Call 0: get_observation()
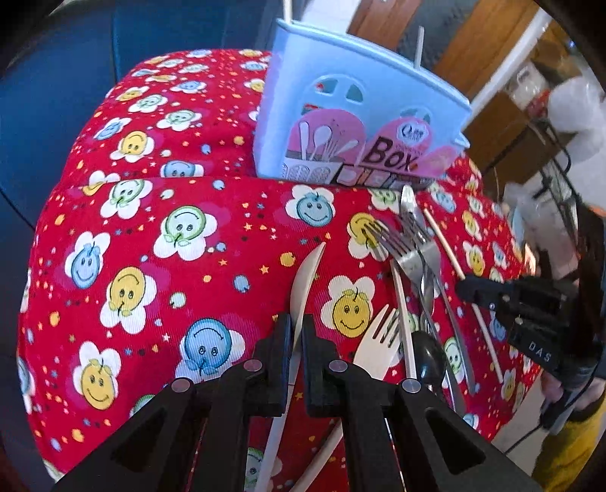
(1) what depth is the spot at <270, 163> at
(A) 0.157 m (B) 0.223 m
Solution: A
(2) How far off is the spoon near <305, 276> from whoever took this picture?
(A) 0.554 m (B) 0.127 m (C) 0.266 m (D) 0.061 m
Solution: B
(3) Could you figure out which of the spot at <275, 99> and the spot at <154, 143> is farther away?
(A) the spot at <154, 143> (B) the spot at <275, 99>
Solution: A
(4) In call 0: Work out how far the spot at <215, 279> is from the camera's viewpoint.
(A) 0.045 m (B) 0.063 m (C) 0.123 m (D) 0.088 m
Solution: C
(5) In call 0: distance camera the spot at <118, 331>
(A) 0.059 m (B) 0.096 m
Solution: B
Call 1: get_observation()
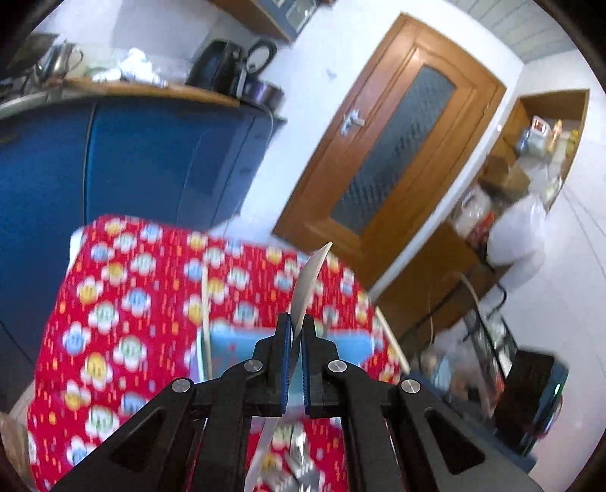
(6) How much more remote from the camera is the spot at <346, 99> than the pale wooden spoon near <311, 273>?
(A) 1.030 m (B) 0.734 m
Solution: A
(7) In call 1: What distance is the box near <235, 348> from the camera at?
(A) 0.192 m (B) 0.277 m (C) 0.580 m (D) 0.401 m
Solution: A
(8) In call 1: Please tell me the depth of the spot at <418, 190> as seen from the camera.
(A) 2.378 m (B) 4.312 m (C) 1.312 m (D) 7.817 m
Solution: C
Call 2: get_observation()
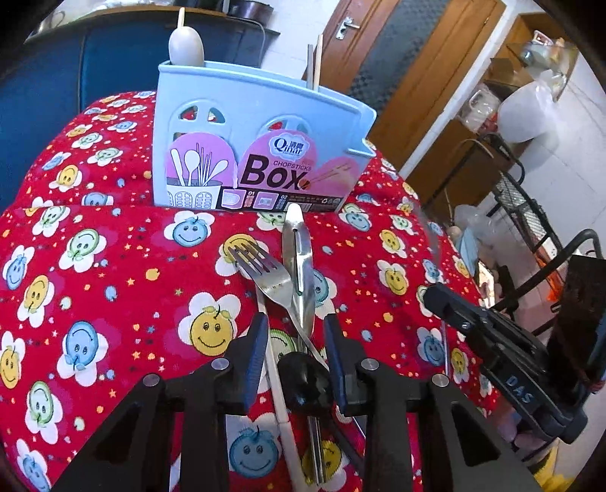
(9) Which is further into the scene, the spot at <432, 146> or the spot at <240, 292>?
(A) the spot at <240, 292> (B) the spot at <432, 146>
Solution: B
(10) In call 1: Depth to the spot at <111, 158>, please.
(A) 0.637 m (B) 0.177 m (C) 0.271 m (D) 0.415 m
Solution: D
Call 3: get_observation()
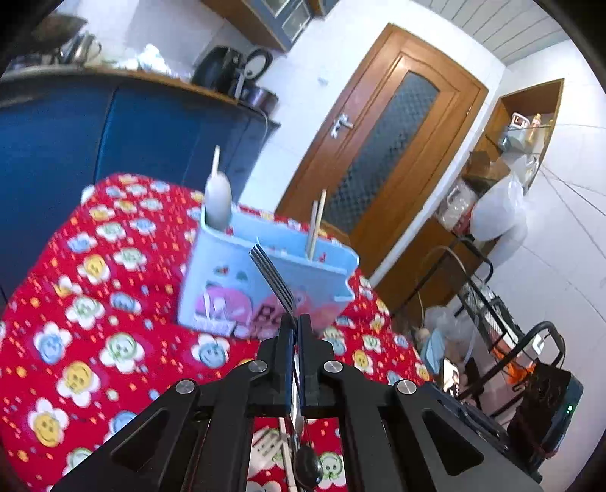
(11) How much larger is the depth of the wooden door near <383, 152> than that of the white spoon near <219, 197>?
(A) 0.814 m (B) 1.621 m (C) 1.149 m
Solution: C
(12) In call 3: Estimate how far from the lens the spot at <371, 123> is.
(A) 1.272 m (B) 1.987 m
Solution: A
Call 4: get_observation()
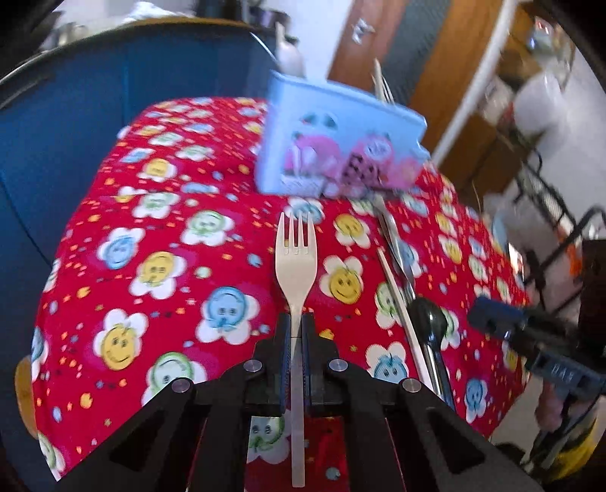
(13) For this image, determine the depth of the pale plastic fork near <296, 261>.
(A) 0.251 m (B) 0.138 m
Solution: B
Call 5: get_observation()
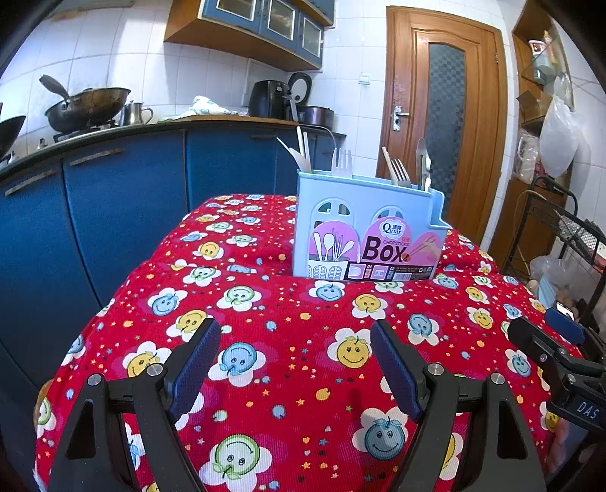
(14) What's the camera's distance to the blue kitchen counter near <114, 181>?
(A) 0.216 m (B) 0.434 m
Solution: B
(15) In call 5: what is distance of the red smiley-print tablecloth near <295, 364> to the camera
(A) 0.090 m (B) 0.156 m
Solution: B
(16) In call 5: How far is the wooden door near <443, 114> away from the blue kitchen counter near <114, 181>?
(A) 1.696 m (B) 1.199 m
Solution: A
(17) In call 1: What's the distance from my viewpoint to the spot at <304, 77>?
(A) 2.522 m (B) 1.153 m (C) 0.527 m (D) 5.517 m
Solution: B
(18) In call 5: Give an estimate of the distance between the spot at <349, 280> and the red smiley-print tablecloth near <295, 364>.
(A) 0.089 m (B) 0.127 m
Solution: B
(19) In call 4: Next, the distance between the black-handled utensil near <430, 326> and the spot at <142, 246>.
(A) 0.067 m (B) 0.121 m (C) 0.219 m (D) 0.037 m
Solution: C
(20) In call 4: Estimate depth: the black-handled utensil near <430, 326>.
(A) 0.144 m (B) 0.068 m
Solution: A
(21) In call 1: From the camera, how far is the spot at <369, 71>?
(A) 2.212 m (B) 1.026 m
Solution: B
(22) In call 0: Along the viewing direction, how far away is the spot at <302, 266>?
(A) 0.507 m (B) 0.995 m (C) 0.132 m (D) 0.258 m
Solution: C
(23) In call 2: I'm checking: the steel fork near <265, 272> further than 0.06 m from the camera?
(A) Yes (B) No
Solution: A
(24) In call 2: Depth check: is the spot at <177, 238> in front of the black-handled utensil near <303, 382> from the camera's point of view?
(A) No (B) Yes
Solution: A
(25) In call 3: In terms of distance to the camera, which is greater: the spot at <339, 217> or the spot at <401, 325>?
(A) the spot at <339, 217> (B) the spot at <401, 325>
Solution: A
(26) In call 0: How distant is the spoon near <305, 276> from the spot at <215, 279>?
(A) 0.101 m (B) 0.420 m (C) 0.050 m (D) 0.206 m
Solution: C
